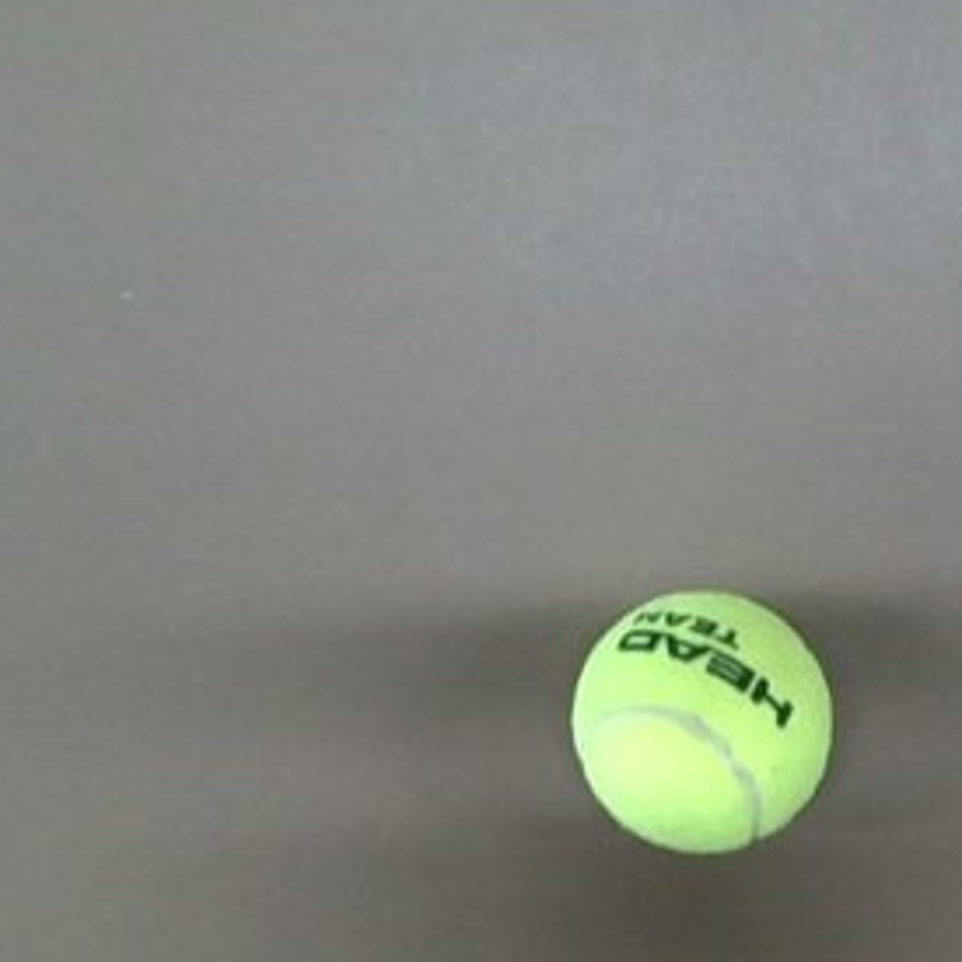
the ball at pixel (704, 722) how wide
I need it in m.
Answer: about 0.065 m
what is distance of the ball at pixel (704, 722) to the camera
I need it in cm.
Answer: about 32.3 cm
